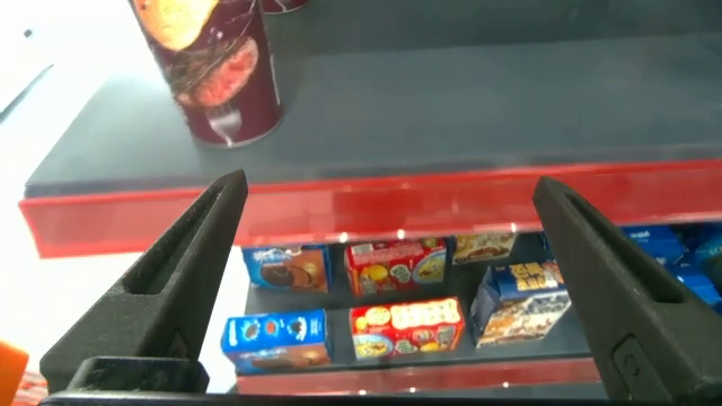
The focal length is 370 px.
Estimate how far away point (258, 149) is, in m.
0.23
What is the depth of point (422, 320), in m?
0.48
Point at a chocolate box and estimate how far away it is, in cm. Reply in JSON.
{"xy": [276, 342], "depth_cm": 46.8}
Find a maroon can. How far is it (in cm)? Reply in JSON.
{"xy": [204, 33], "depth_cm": 18.4}
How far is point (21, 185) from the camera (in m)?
0.22
